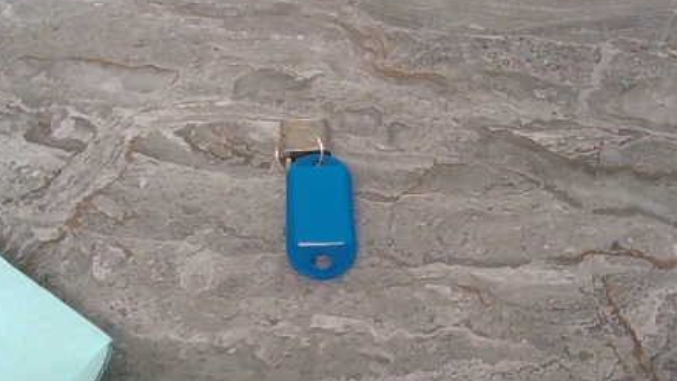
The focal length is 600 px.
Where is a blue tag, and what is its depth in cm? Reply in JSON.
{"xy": [319, 232], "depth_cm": 18.8}
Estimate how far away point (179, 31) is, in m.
0.267
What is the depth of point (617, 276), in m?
0.192
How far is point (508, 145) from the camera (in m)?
0.229
